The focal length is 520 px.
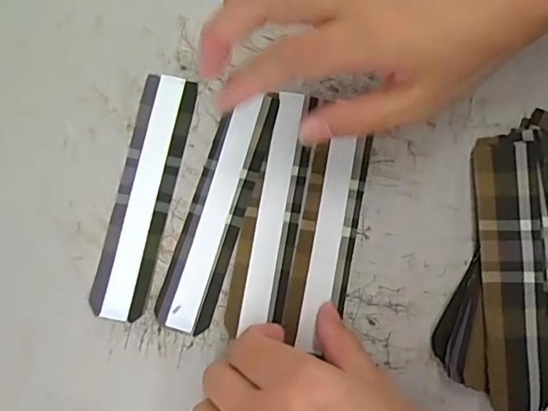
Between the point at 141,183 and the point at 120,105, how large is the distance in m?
0.05

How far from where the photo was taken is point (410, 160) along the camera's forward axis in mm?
301

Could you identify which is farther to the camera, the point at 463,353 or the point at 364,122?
the point at 463,353

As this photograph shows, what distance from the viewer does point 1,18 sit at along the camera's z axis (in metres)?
0.33

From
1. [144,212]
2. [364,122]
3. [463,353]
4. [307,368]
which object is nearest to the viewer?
[307,368]

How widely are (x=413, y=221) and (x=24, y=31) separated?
26.2 centimetres

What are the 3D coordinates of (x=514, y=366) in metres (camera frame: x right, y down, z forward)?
(0.122, 0.082, 0.266)

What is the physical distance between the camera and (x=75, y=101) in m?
0.31

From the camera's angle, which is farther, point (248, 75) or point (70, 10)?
point (70, 10)

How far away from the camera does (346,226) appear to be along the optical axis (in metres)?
0.29

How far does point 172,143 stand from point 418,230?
0.492 ft

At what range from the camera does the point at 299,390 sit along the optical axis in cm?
20.8

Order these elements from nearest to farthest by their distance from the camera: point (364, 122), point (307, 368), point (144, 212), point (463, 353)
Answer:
1. point (307, 368)
2. point (364, 122)
3. point (463, 353)
4. point (144, 212)

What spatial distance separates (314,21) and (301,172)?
0.10 metres

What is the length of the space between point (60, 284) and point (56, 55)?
0.456ft

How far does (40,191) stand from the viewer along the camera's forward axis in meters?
0.30

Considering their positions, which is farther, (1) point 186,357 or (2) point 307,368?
(1) point 186,357

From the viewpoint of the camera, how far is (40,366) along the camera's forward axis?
0.28 m

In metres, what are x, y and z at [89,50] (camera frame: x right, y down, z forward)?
(-0.112, -0.094, 0.317)

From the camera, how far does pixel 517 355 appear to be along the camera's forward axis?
0.27 m

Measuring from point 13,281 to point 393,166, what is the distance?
0.736 feet

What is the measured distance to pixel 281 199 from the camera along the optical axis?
0.977 feet

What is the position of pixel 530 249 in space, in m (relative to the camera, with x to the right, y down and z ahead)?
(0.136, 0.023, 0.276)
